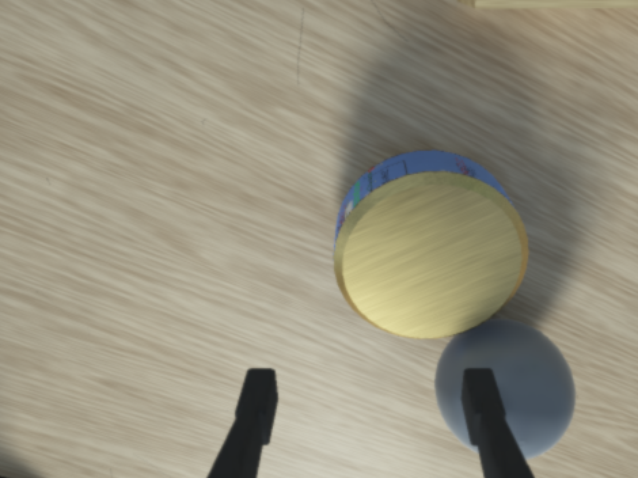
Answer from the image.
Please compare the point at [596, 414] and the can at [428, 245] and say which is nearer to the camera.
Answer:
the can at [428, 245]
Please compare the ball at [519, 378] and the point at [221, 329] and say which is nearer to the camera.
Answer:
the ball at [519, 378]
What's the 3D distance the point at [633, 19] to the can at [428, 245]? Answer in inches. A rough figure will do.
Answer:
I'd say 5 inches.
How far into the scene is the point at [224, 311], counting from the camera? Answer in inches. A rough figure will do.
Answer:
Maybe 11 inches.
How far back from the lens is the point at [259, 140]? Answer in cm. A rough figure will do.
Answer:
About 23 centimeters.
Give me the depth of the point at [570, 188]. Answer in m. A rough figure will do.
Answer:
That's 0.23 meters.
